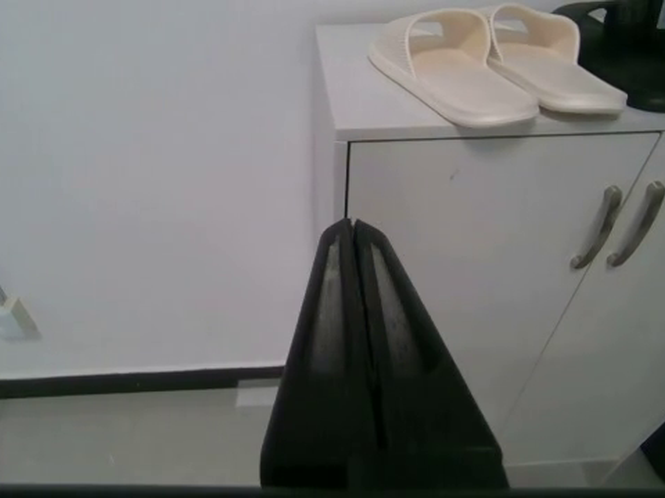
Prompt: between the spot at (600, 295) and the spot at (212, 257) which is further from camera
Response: The spot at (212, 257)

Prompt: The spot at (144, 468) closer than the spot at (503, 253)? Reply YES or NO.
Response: NO

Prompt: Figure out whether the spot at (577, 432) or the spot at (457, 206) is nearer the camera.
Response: The spot at (457, 206)

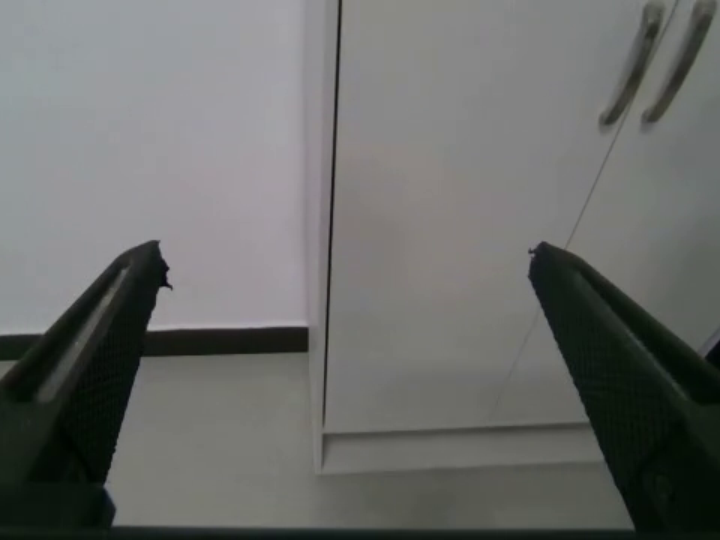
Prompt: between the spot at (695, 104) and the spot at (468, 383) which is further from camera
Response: The spot at (468, 383)

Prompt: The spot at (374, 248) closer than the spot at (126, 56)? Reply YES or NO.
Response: YES

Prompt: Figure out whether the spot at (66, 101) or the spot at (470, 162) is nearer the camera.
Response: The spot at (470, 162)

